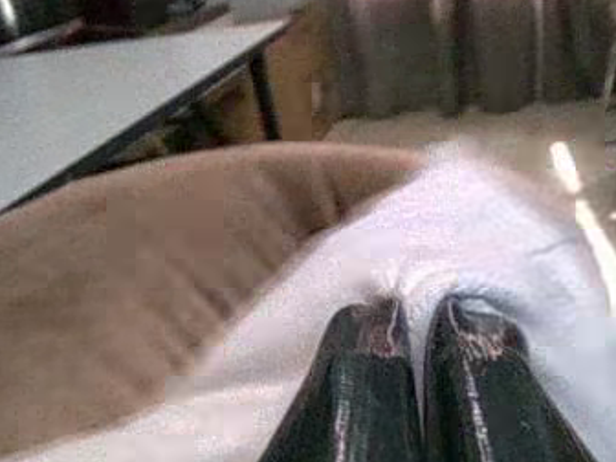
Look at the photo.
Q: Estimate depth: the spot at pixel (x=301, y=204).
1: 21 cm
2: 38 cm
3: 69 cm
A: 3
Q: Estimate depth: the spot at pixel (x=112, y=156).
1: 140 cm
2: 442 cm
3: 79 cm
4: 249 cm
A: 3
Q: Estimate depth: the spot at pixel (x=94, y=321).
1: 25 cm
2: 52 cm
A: 2
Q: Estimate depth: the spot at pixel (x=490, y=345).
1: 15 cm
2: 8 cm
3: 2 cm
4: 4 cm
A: 2
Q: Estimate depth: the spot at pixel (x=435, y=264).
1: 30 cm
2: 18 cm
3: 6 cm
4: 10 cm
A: 4
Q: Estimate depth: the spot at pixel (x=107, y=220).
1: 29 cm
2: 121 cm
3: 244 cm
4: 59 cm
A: 4
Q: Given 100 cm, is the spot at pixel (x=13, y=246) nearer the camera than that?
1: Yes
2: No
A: 1
